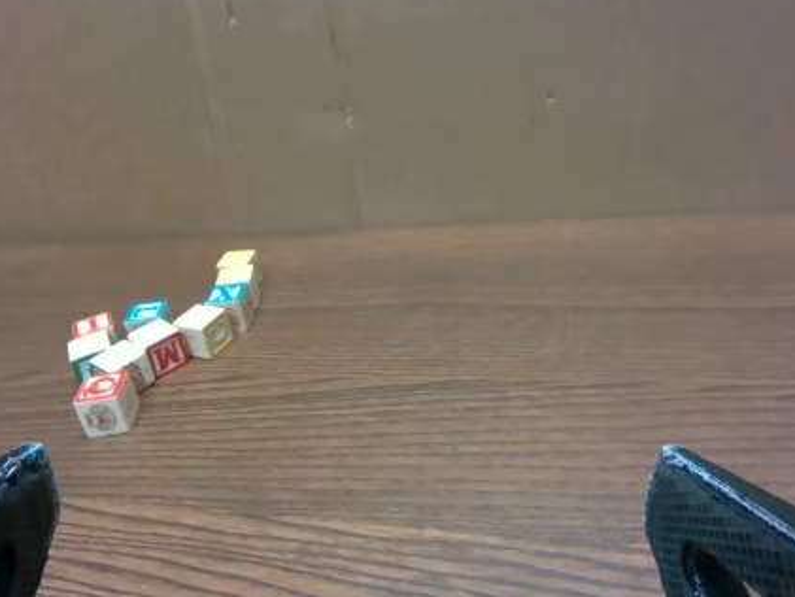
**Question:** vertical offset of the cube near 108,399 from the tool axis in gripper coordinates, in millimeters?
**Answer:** 179 millimetres down

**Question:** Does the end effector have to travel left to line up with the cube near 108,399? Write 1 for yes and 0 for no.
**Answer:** 1

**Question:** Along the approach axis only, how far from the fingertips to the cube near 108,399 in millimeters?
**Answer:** 248 millimetres

